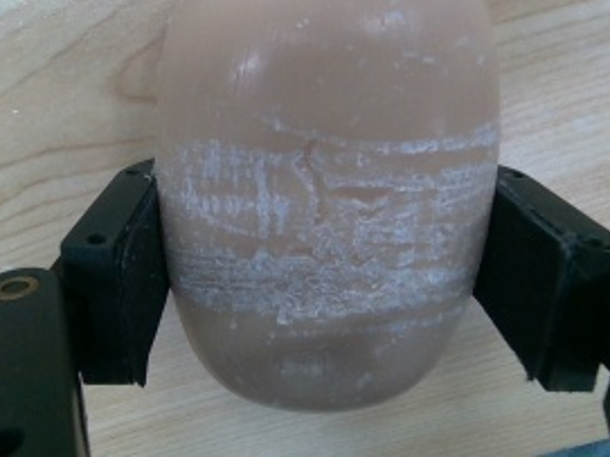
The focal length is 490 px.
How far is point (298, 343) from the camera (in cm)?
8.1
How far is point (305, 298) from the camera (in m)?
0.079
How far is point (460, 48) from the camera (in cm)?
7.3
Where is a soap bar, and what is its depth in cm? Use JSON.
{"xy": [329, 93], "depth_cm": 7.1}
